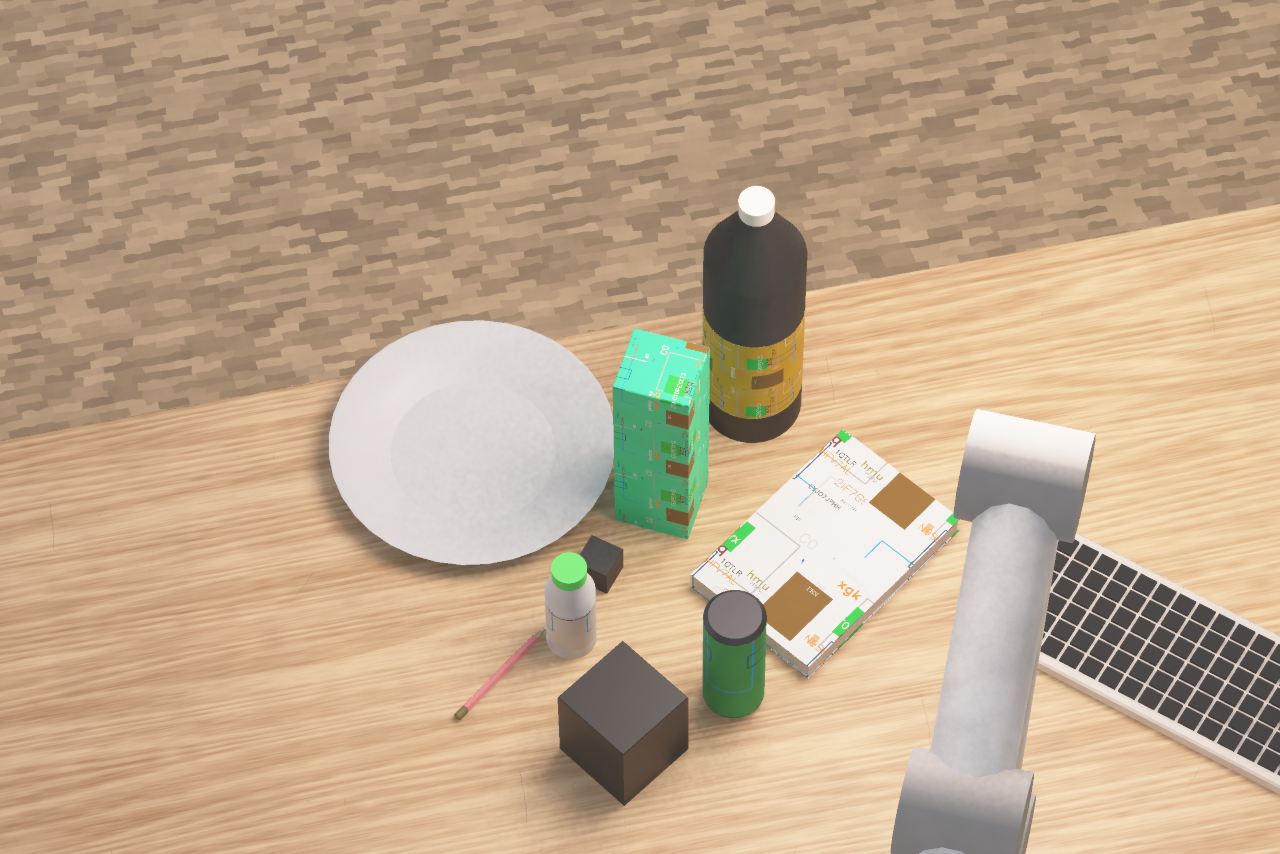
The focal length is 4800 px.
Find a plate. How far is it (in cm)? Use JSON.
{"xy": [472, 442], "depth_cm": 422.0}
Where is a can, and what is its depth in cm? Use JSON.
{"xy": [734, 653], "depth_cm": 397.8}
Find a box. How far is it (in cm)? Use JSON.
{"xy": [623, 723], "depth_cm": 397.2}
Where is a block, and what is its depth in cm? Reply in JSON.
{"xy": [602, 562], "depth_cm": 412.4}
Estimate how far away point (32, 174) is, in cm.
519.4
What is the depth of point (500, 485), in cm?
419.7
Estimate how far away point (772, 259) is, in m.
4.01
